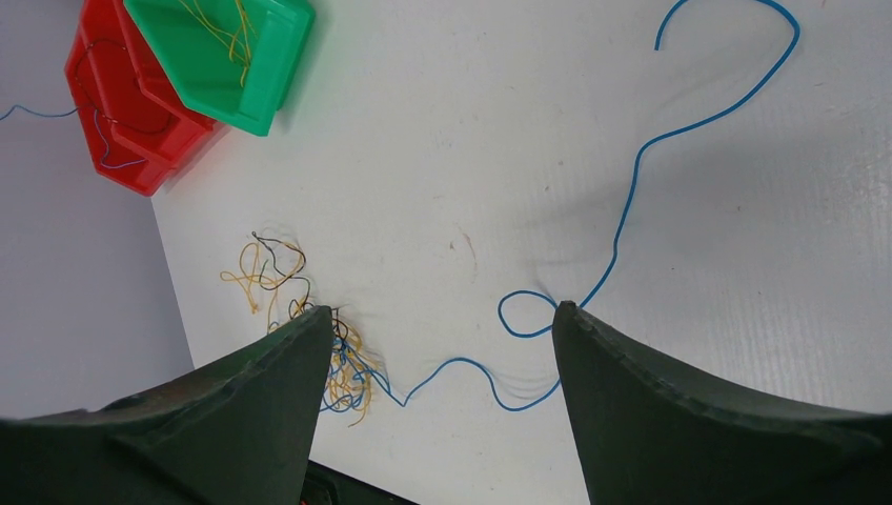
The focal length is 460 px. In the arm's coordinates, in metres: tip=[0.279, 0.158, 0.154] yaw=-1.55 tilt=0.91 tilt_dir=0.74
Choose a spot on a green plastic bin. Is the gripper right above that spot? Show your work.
Green plastic bin: at (202, 71)
Going straight down, the gripper lands at: (609, 242)
Offset right in the picture: about -0.351 m
Offset up in the picture: about 0.119 m
Picture right, in the arm's axes = (cos(yaw), sin(yaw)) = (cos(-1.55), sin(-1.55)) = (0.021, -1.000)
Picture up, in the arm's axes = (-sin(yaw), cos(yaw)) = (1.000, 0.021)
Move = offset right * picture right + offset up * picture up = -0.351 * (0.021, -1.000) + 0.119 * (1.000, 0.021) = (0.112, 0.353) m
New position = tip + move = (0.279, 0.158) + (0.112, 0.353) = (0.391, 0.511) m
Length of the move = sqrt(0.112^2 + 0.353^2) = 0.370 m
Lined up (within 0.02 m)? 0.370 >= 0.02, so no
